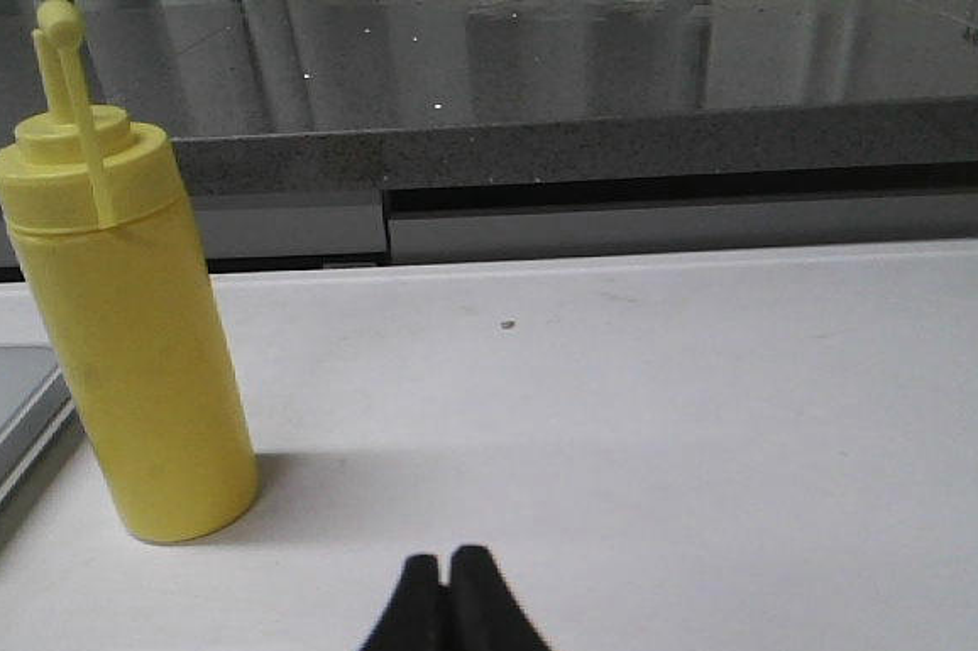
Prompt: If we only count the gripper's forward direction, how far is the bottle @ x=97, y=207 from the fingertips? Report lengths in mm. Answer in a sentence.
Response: Counting only the direction the gripper points, the bottle @ x=97, y=207 is ahead of the jaw tips by 179 mm.

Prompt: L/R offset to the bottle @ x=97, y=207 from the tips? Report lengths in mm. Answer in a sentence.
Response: Lining my fingers up with the bottle @ x=97, y=207 takes a sideways move of 119 mm left.

